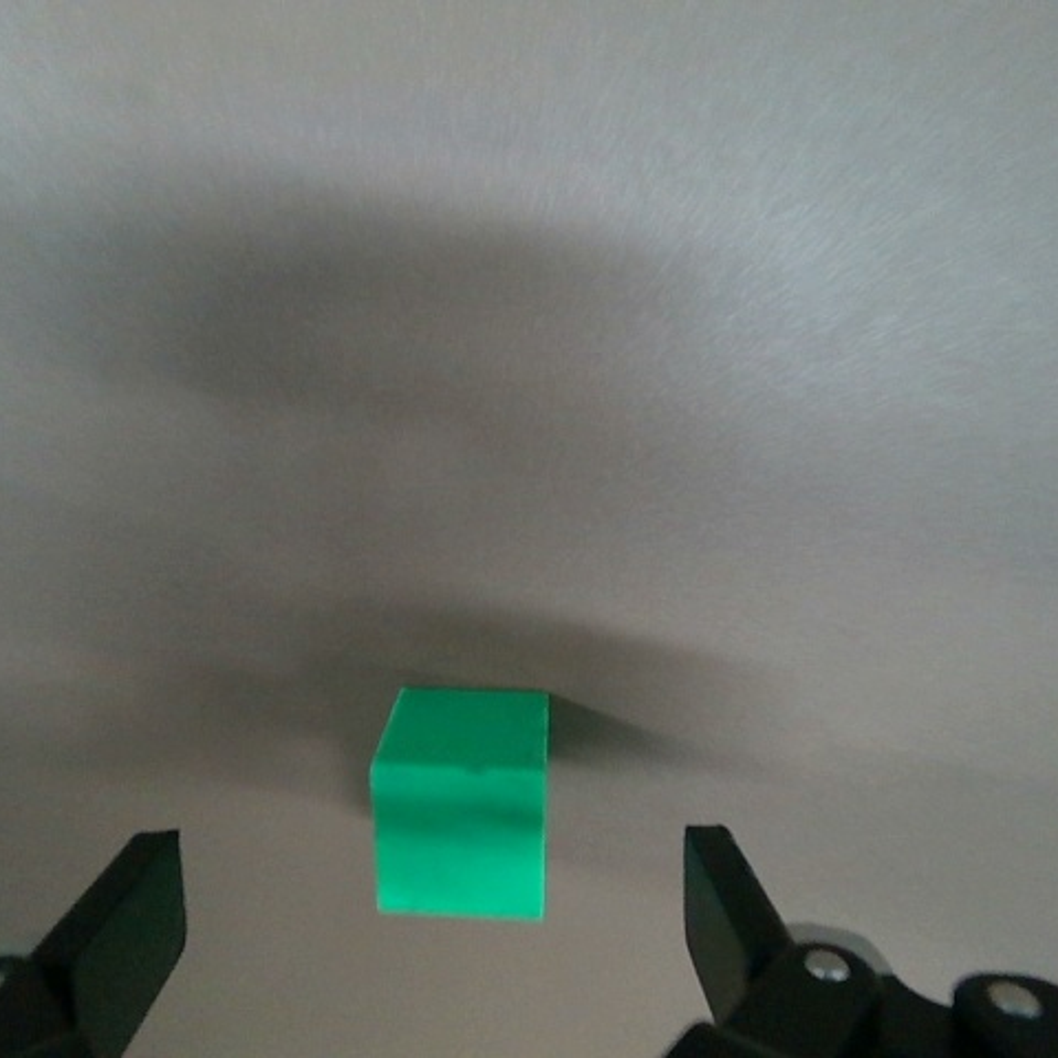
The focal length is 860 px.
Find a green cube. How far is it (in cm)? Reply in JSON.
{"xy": [463, 754], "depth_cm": 16.8}
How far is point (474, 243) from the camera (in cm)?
16.7
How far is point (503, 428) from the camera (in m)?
0.18
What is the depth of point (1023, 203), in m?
0.16
